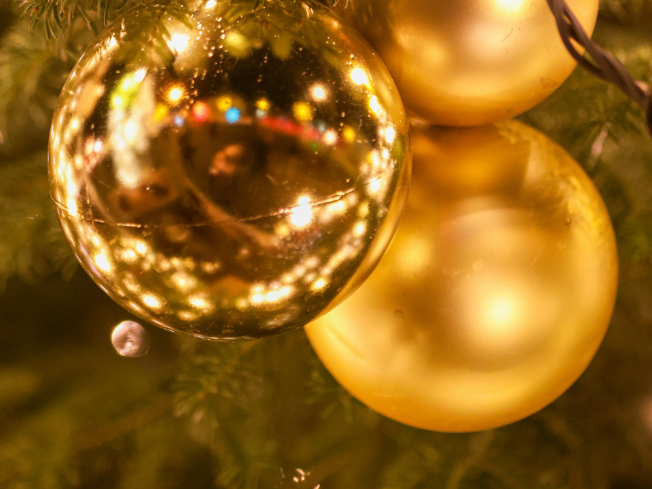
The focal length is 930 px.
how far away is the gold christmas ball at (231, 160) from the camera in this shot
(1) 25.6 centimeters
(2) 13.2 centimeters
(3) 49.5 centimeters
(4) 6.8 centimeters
(1)
